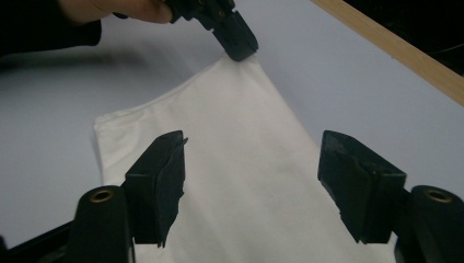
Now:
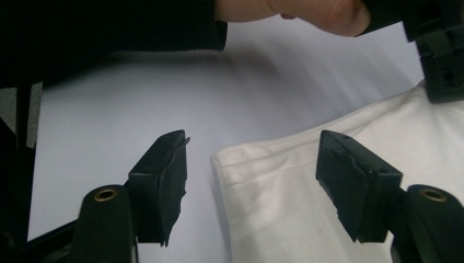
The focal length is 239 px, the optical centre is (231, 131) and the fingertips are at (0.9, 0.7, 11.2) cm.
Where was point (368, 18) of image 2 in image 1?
[169, 10]
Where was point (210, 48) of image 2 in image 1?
[85, 44]
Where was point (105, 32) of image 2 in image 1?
out of view
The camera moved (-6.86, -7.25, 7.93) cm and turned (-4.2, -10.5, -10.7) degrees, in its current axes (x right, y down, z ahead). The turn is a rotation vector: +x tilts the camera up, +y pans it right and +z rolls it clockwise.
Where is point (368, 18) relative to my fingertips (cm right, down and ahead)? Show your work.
In image 1: (169, 10)
Lens distortion: small
With the camera's turn undone = (169, 10) rotated by (4.2, 10.5, 10.7) degrees = (238, -16)
Shift in x = 238 - 368 = -130 px
Pixels from centre = 238 - 231 = 7 px
Depth = (focal length × move right - pixels from centre × move ahead) / shift = (239 × (-6.86) - 7 × 7.93) / (-130) = (-1639.54 - 55.51) / (-130) = -1695.05 / (-130) = 13.0 cm
Right of the camera = (x - centre x) × depth / focal length = (368 - 231) × 13.0 / 239 = 7.5 cm
Down from the camera = (y - centre y) × depth / focal length = (18 - 131) × 13.0 / 239 = -6.1 cm
From the fingertips = (right, down, depth) - fingertips = (7.5, -6.1, 13.0) - (0.9, 0.7, 11.2) = (6.6, -6.8, 1.8) cm
Would the fingertips close on that exact spot? no
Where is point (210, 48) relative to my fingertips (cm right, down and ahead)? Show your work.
In image 1: (85, 44)
Lens distortion: small
With the camera's turn undone = (85, 44) rotated by (4.2, 10.5, 10.7) degrees = (154, 11)
Shift in x = 154 - 210 = -56 px
Pixels from centre = 154 - 231 = -77 px
Depth = (focal length × move right - pixels from centre × move ahead) / shift = (239 × (-6.86) - (-77) × 7.93) / (-56) = (-1639.54 - (-610.61)) / (-56) = -1028.93 / (-56) = 18.4 cm
Right of the camera = (x - centre x) × depth / focal length = (210 - 231) × 18.4 / 239 = -1.6 cm
Down from the camera = (y - centre y) × depth / focal length = (48 - 131) × 18.4 / 239 = -6.4 cm
From the fingertips = (right, down, depth) - fingertips = (-1.6, -6.4, 18.4) - (0.9, 0.7, 11.2) = (-2.5, -7.1, 7.2) cm
Would the fingertips close on that exact spot? no
